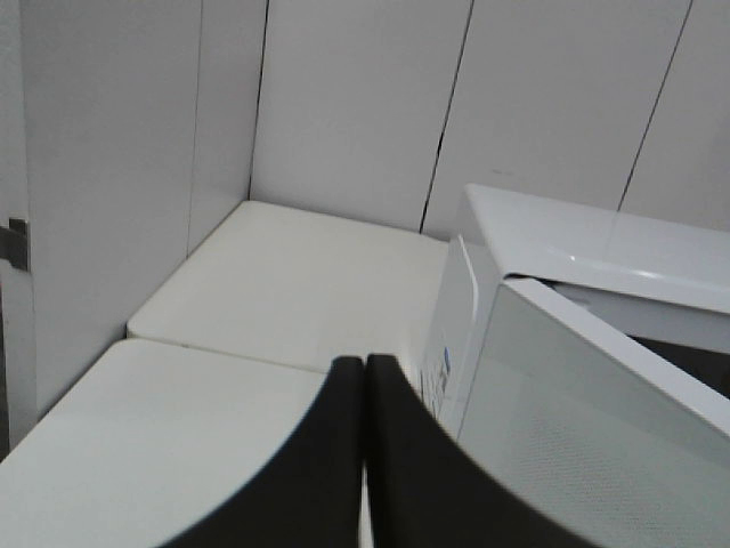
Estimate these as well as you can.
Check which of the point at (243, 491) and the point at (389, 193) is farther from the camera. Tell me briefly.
The point at (389, 193) is further away.
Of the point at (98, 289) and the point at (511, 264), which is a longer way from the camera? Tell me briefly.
The point at (98, 289), by depth.
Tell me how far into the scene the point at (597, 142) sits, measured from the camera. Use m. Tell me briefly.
1.084 m.
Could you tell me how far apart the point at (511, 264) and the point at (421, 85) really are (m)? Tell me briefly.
I get 0.747 m.
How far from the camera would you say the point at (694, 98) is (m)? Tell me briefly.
Somewhere near 1.041 m.
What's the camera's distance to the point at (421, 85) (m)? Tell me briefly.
Its depth is about 1.070 m.
